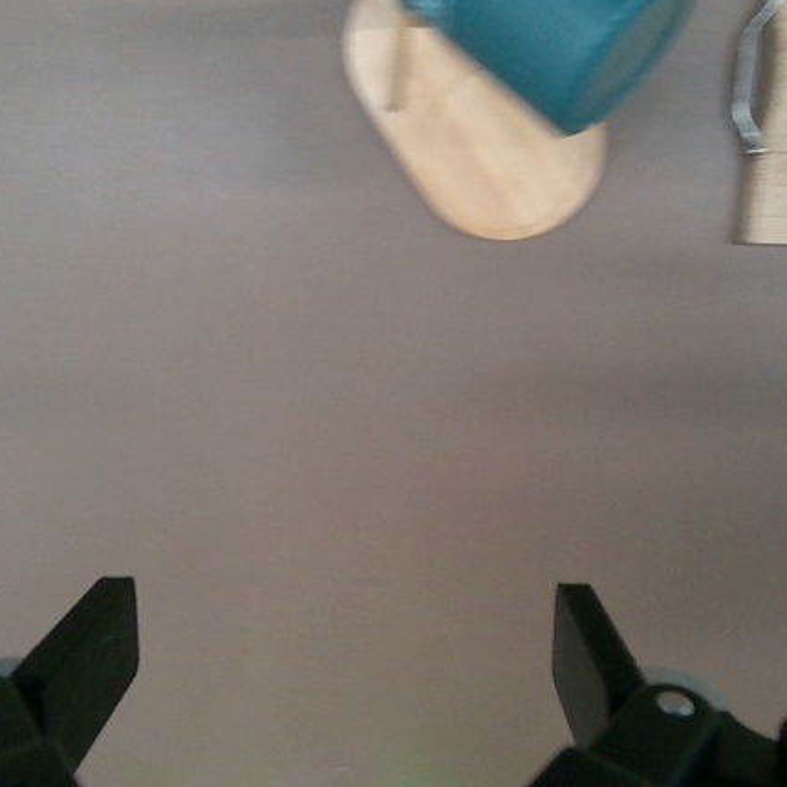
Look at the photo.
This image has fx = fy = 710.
the dark teal cup left or right of hand - Right
remaining stroke from the fingertips to the dark teal cup - 127 millimeters
